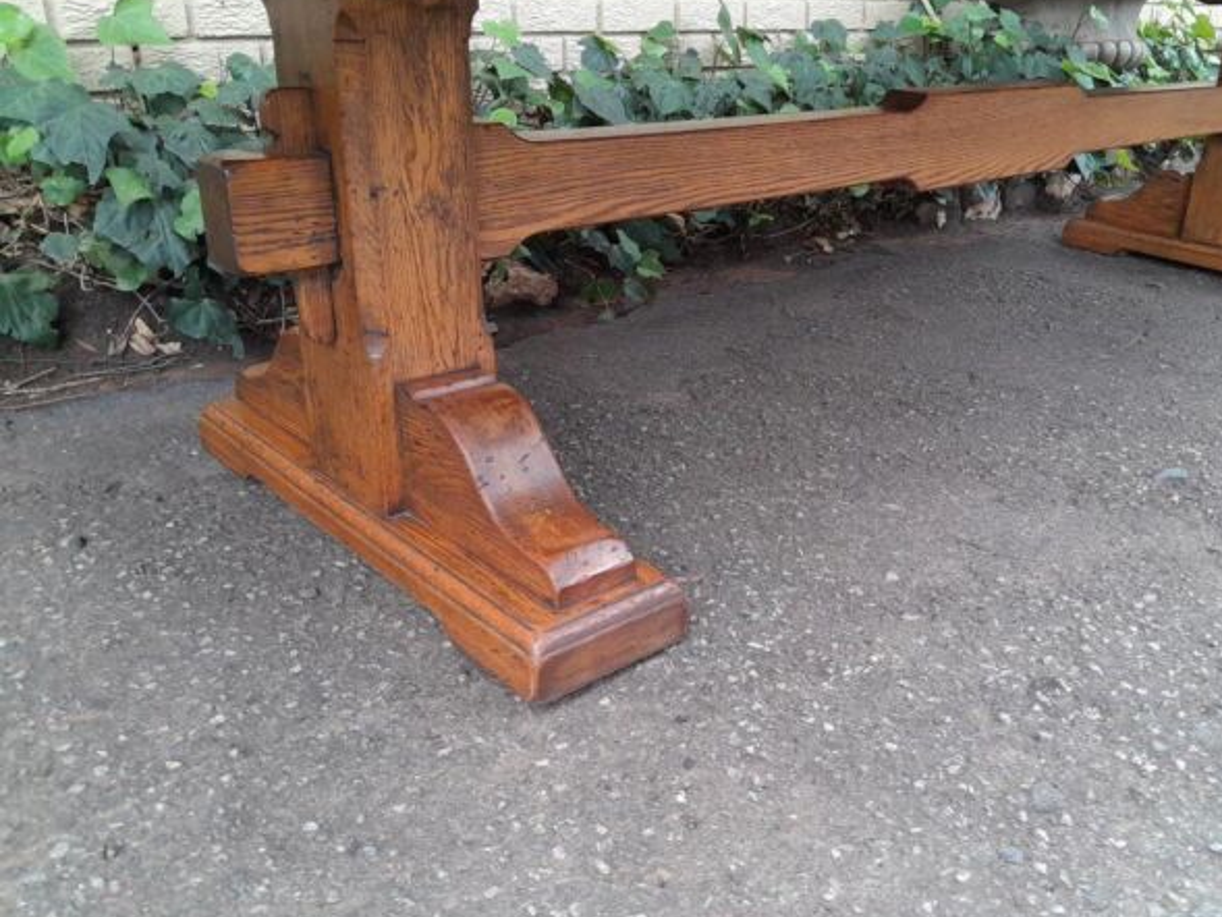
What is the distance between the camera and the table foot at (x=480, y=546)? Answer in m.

1.91 m

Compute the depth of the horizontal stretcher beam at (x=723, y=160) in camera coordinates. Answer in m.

2.14 m

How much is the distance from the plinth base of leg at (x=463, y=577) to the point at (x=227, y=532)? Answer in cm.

39 cm

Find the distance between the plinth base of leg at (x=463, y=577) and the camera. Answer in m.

1.91 m

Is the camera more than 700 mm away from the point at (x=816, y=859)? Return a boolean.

true

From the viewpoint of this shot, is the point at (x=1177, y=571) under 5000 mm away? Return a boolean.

true

